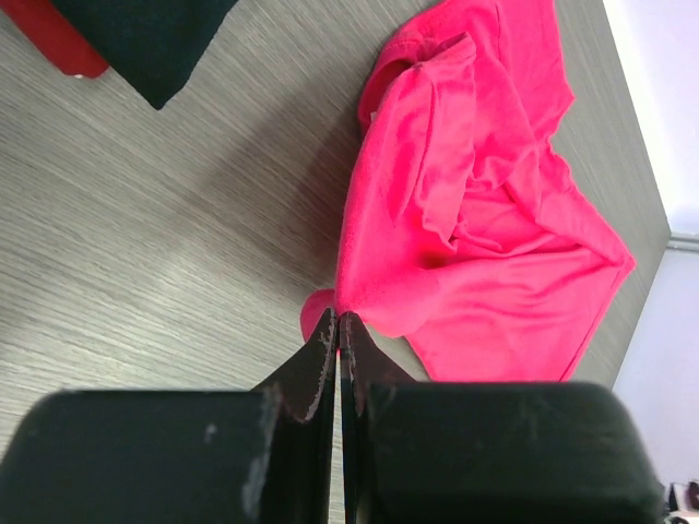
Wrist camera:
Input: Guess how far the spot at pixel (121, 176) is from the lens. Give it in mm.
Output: Seen from the camera, the spot at pixel (121, 176) lies at a depth of 220 millimeters.
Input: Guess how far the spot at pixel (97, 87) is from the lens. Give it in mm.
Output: Seen from the camera, the spot at pixel (97, 87) lies at a depth of 206 millimeters.
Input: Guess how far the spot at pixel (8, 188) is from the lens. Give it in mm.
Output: Seen from the camera, the spot at pixel (8, 188) lies at a depth of 192 millimeters.
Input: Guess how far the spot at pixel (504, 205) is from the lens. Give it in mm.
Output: Seen from the camera, the spot at pixel (504, 205) lies at a depth of 431 millimeters.
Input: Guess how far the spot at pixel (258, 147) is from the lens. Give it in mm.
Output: Seen from the camera, the spot at pixel (258, 147) lies at a depth of 265 millimeters.
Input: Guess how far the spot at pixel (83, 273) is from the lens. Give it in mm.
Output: Seen from the camera, the spot at pixel (83, 273) lies at a depth of 216 millimeters.
